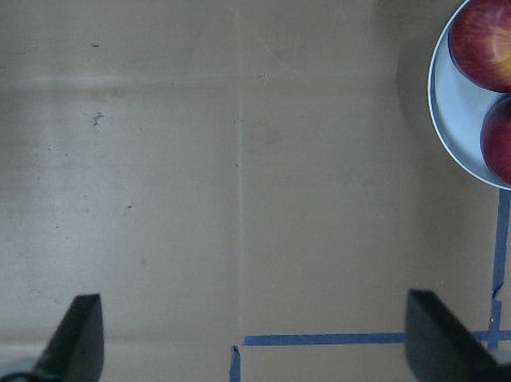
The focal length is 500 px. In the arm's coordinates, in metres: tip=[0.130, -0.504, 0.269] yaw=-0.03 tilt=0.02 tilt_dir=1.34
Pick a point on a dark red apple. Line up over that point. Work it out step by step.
Dark red apple: at (501, 36)
Going straight down, the gripper lands at: (229, 168)
Offset right in the image ≈ 0.188 m
Offset up in the image ≈ 0.099 m
Image right, in the arm's axes = (cos(yaw), sin(yaw)) = (cos(-0.03), sin(-0.03)) = (1.000, -0.030)
Image up, in the arm's axes = (-sin(yaw), cos(yaw)) = (0.030, 1.000)
Move = offset right × image right + offset up × image up = 0.188 × (1.000, -0.030) + 0.099 × (0.030, 1.000) = (0.191, 0.093) m
Target = tip + move = (0.130, -0.504) + (0.191, 0.093) = (0.321, -0.411) m
Distance to move = √(0.191² + 0.093²) = 0.212 m
Lined up before the move (within 0.02 m)? 0.212 ≥ 0.02, so no
